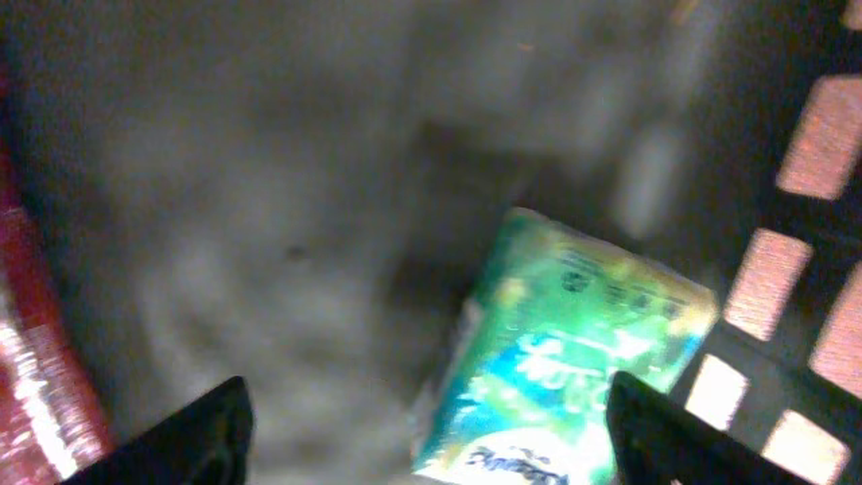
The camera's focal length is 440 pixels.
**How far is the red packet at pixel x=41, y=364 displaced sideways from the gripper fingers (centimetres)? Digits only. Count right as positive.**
-9.6

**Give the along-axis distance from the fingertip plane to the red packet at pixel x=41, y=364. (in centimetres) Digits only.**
1.2

